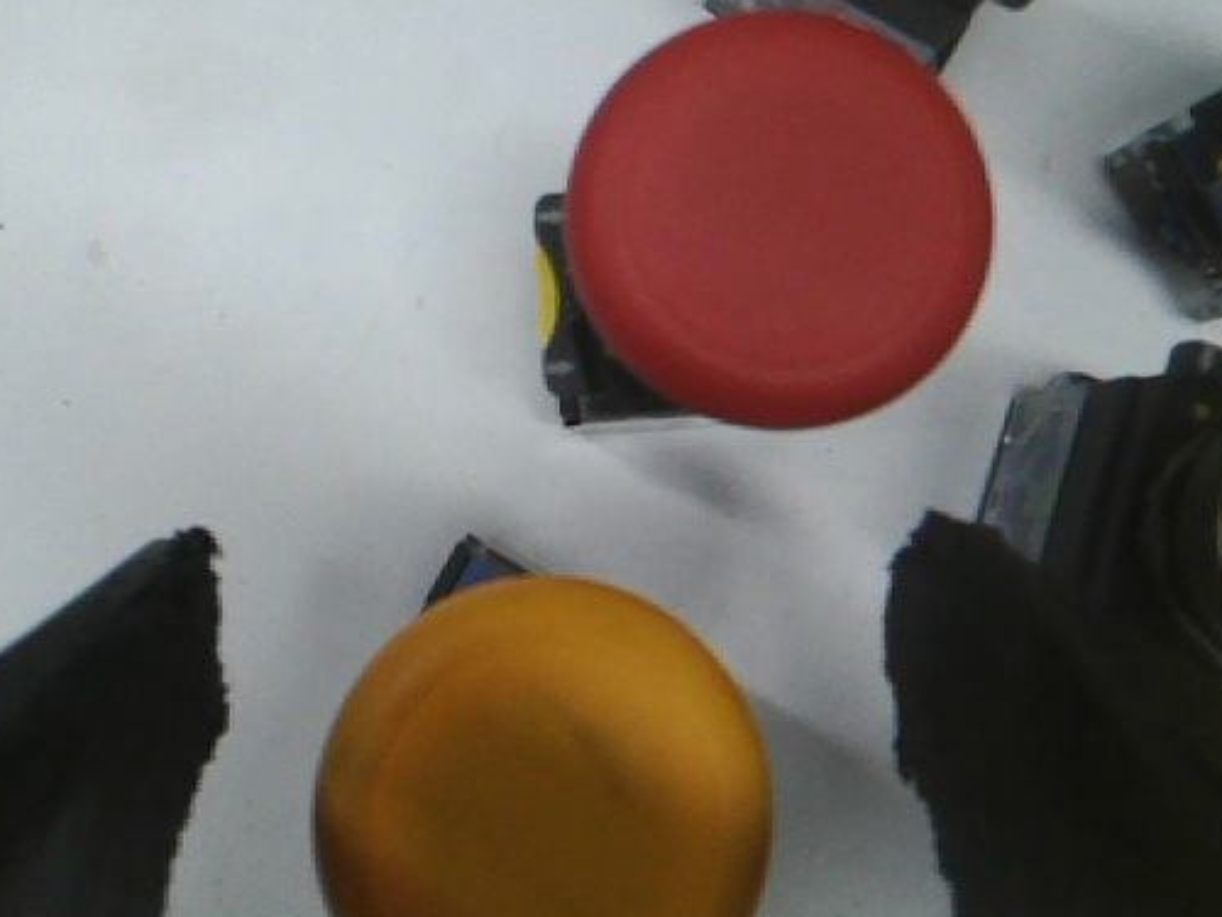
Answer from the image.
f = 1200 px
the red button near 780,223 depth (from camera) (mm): 104
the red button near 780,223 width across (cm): 3.7
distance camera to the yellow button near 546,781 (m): 0.098
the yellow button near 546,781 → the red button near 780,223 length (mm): 51
